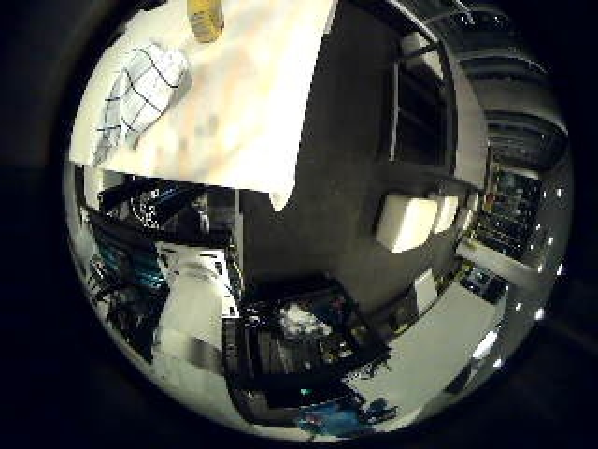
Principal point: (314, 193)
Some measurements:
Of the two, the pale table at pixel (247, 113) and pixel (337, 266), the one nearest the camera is the pale table at pixel (247, 113).
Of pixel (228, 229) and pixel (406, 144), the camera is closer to pixel (228, 229).
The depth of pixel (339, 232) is 1.21 m.
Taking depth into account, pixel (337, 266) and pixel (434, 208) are 1.31 m apart.
